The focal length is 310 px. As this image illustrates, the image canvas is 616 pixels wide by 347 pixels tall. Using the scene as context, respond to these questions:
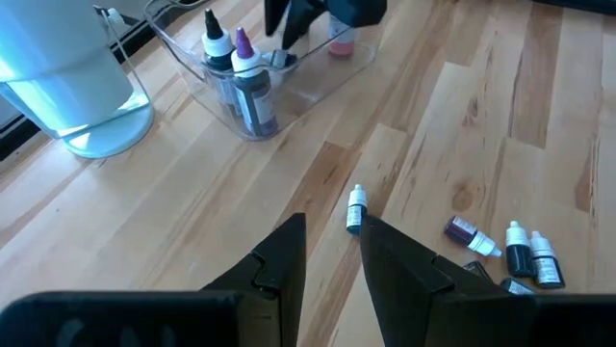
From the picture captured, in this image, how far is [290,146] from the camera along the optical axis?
0.353 m

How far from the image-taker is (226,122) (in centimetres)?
37.6

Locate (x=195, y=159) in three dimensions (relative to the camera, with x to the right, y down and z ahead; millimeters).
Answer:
(-128, -18, 348)

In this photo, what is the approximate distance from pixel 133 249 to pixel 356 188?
0.220 metres

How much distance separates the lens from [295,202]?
1.032ft

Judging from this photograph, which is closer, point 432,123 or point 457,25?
point 432,123

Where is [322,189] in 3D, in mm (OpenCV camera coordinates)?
(13, 14, 322)

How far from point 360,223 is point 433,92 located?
8.63 inches

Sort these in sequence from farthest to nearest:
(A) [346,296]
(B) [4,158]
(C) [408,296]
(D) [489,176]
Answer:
(B) [4,158]
(D) [489,176]
(A) [346,296]
(C) [408,296]

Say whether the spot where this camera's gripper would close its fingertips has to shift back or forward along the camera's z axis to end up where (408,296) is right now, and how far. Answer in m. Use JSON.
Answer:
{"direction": "back", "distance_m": 0.040}

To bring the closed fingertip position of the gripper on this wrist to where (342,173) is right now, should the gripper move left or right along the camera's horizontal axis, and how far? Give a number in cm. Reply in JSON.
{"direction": "right", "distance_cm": 2.4}

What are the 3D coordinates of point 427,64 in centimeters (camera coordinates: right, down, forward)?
(16.1, -15.3, 42.5)

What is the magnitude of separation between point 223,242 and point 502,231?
263 mm

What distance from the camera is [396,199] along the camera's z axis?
313mm

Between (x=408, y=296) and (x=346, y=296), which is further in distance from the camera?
(x=346, y=296)

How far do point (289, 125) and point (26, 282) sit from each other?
0.293 metres

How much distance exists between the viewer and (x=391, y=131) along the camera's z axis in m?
0.362

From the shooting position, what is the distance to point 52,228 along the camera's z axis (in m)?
0.306

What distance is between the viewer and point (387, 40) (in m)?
0.457

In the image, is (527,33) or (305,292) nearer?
(305,292)

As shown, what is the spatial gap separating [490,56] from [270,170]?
346 millimetres

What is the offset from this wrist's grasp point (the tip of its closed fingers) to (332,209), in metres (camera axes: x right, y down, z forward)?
(0.012, 0.014, 0.200)

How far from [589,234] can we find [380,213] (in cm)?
19.2

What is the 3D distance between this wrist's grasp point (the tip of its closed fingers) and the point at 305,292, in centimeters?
17.6

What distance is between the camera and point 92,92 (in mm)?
294

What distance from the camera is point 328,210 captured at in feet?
1.013

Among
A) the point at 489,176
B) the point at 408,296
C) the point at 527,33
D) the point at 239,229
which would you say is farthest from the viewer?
the point at 527,33
